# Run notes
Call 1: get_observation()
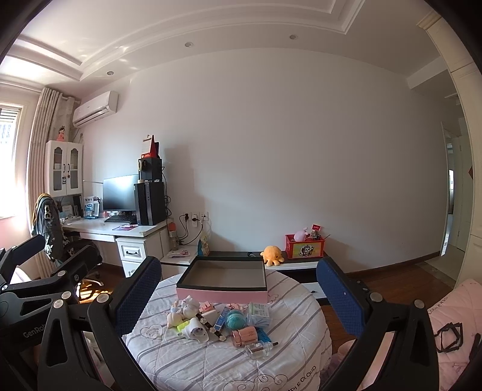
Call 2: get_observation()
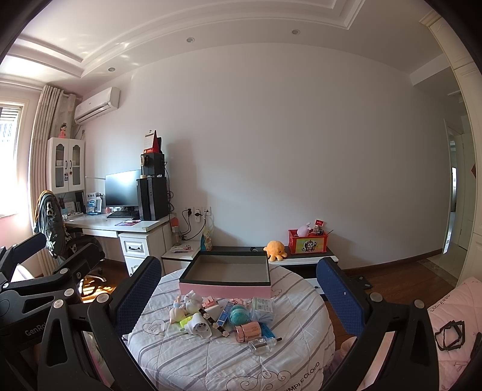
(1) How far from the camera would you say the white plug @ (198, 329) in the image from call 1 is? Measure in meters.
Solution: approx. 0.36 m
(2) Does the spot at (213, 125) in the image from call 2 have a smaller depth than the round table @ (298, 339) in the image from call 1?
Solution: nope
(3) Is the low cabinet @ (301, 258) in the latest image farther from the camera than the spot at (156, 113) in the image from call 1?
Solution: nope
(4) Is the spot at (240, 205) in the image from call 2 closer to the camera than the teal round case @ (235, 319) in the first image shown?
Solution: nope
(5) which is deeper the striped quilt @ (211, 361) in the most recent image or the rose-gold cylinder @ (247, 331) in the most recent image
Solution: the rose-gold cylinder
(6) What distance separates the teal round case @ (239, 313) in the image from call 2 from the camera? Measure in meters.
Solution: approx. 0.38 m
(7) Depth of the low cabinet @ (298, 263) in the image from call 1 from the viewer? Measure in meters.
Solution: approx. 1.42 m
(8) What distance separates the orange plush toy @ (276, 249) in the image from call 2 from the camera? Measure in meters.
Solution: approx. 1.43 m
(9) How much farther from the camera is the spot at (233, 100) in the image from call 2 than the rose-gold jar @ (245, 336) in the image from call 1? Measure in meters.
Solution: 1.27 m
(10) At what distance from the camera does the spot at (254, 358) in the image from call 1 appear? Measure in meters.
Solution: approx. 0.29 m
